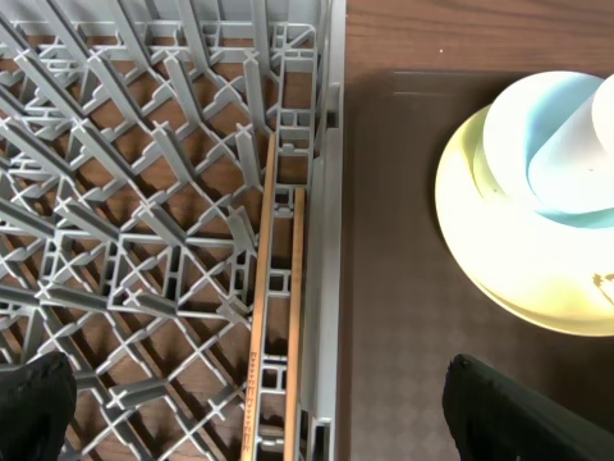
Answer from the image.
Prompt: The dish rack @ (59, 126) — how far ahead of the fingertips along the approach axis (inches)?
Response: around 11.5 inches

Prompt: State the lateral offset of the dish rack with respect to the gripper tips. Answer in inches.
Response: 6.7 inches to the left

